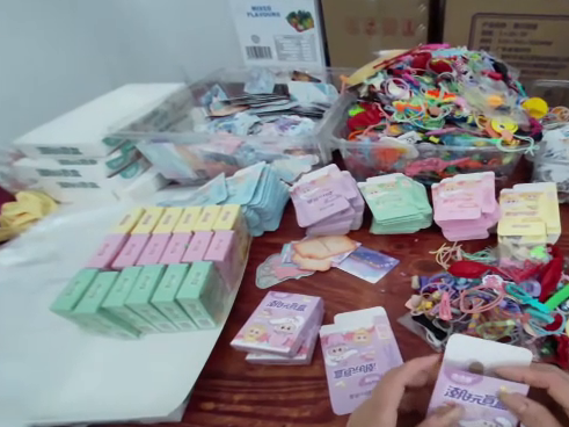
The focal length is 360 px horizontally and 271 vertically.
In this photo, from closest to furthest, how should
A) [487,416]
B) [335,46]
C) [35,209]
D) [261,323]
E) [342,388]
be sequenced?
[487,416] → [342,388] → [261,323] → [35,209] → [335,46]

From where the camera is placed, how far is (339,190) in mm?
570

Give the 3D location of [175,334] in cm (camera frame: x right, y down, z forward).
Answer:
(-12.5, 19.1, 47.2)

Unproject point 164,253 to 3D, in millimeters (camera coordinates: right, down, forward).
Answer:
(-132, 66, 492)

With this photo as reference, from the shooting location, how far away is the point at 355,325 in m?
0.418

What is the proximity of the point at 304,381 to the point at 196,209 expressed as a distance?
329 millimetres

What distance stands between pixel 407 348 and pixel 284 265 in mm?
238

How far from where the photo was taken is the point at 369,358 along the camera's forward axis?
373 millimetres

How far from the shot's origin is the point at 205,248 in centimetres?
48.6

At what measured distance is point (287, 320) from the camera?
1.325ft

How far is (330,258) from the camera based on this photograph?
53.4 centimetres

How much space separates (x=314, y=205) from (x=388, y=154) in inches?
6.66

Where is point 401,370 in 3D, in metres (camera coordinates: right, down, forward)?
(0.076, 0.146, 0.228)

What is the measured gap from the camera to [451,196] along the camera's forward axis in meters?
0.500

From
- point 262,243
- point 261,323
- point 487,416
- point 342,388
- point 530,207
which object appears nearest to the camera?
point 487,416

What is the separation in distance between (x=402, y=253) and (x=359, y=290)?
10.6cm

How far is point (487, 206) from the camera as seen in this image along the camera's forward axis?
451 mm

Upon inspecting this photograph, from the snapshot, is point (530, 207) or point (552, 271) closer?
point (552, 271)

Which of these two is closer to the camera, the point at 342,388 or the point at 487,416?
the point at 487,416

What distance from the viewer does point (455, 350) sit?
240 millimetres

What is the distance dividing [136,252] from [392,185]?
0.360m

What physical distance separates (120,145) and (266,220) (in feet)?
0.998
